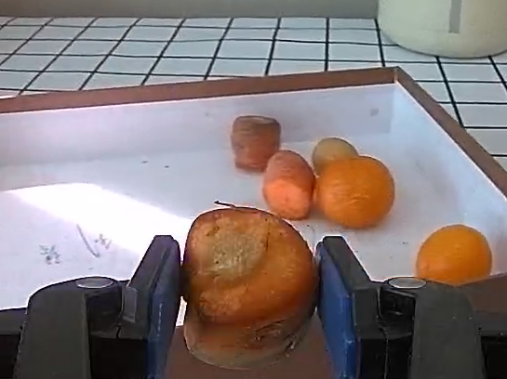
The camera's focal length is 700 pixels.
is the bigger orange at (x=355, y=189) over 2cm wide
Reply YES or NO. YES
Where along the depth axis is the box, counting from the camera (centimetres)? 38.7cm
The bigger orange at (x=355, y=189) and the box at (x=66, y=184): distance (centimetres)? 16.5cm
